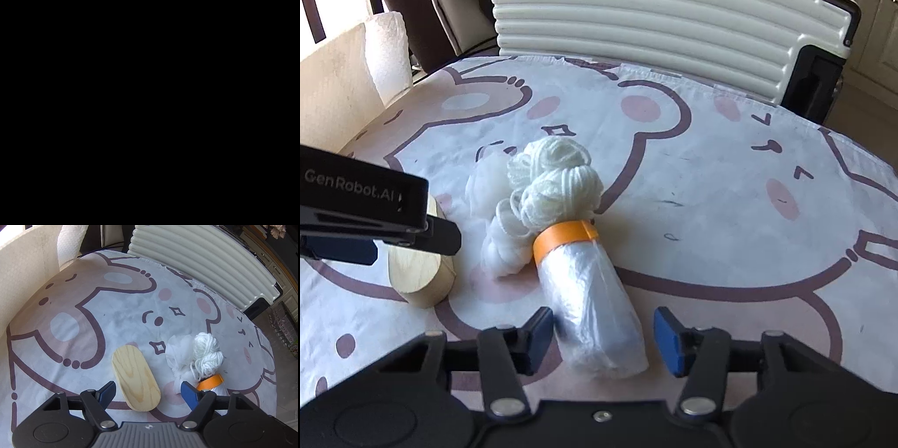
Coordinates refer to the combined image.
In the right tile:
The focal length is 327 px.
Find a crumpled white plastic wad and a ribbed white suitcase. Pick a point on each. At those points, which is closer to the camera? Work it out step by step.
Crumpled white plastic wad: at (483, 188), depth: about 20.2 cm
Ribbed white suitcase: at (642, 12), depth: about 32.6 cm
Depths: 20.2 < 32.6
Closer: crumpled white plastic wad
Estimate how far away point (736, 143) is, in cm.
30.5
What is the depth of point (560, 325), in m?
0.162
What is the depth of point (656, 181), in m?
0.268
